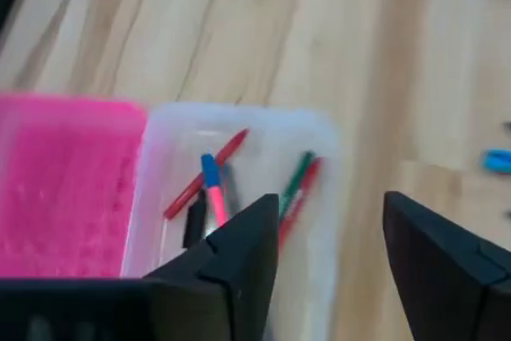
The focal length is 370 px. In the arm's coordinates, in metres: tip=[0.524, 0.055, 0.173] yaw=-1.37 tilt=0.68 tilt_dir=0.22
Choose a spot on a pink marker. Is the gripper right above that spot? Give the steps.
Pink marker: pixel (212, 181)
Going straight down, the gripper lands at: (319, 247)
Error right in the picture ≈ -0.078 m
Error up in the picture ≈ 0.047 m
Picture right, in the arm's axes = (cos(yaw), sin(yaw)) = (cos(-1.37), sin(-1.37)) = (0.199, -0.980)
Picture up, in the arm's axes = (-sin(yaw), cos(yaw)) = (0.980, 0.199)
Move = error right · picture right + error up · picture up = -0.078 · (0.199, -0.980) + 0.047 · (0.980, 0.199) = (0.031, 0.086) m
New position = tip + move = (0.524, 0.055) + (0.031, 0.086) = (0.555, 0.141) m
Distance to move = √(0.031² + 0.086²) = 0.091 m
Lined up (within 0.02 m)? 0.091 ≥ 0.02, so no
